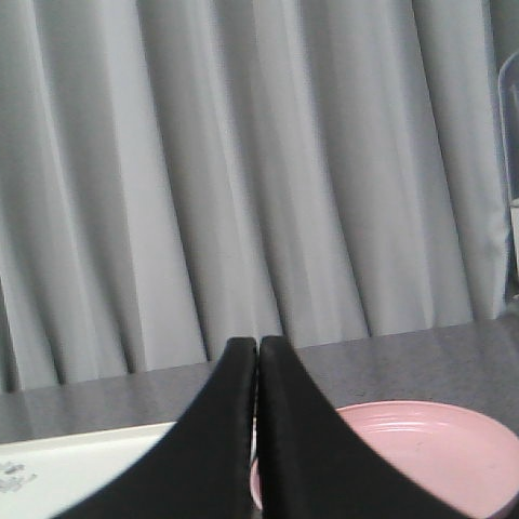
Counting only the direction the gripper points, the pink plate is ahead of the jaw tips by 23.6 centimetres.
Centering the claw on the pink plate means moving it 15.5 centimetres to the right and 23.5 centimetres down.
